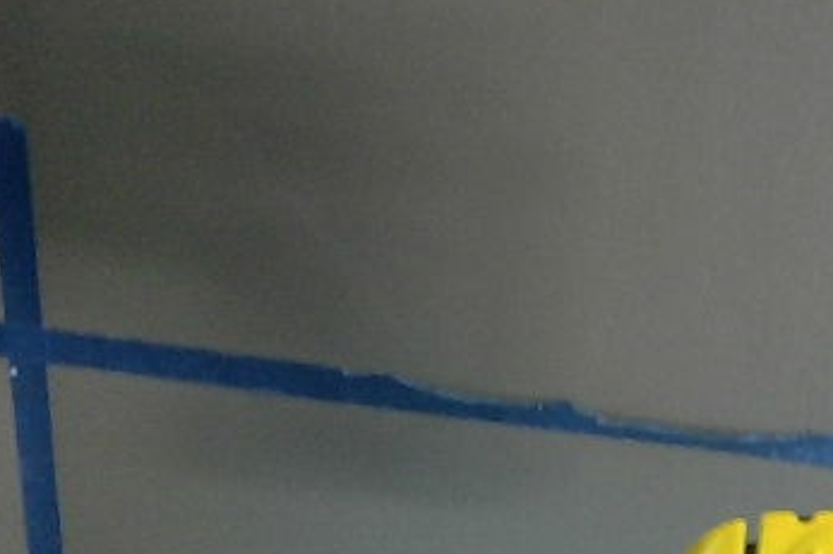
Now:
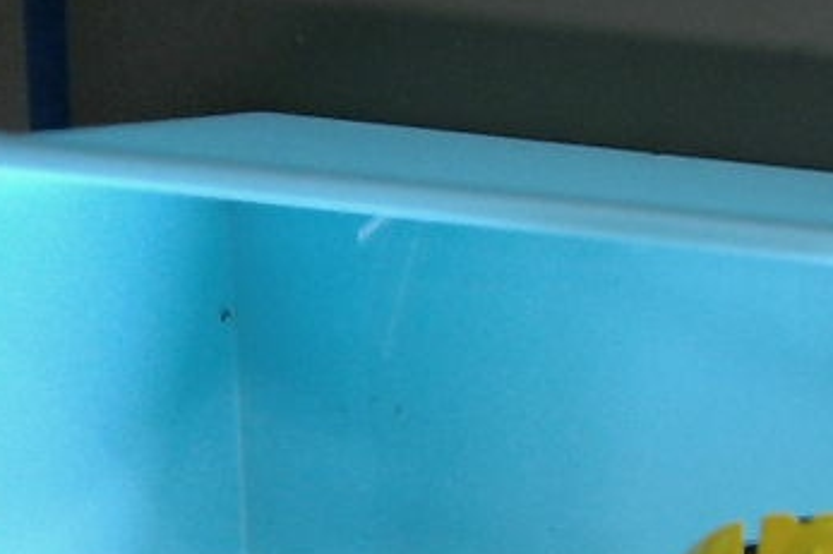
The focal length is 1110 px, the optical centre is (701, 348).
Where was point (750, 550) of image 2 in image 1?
on the gripper
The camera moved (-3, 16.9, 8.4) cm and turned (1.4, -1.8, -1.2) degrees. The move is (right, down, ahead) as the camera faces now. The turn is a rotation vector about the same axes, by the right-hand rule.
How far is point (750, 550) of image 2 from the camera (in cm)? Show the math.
In image 1: it moves with the camera, so can't triangulate
Depth by eye ≈ 14.0 cm
